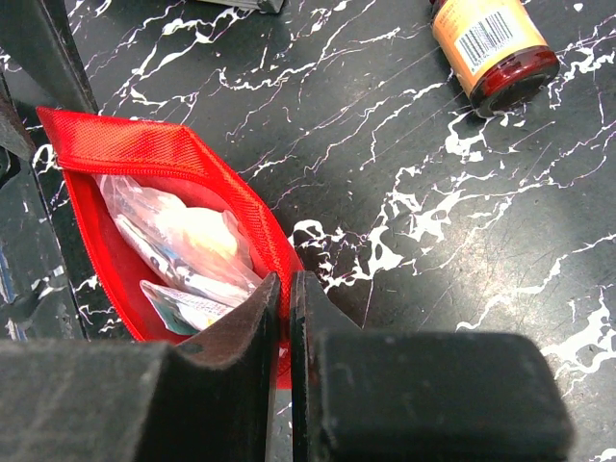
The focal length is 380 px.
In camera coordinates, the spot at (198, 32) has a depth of 0.308 m.
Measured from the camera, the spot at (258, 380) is 0.083 m away.
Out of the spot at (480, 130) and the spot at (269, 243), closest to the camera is the spot at (269, 243).
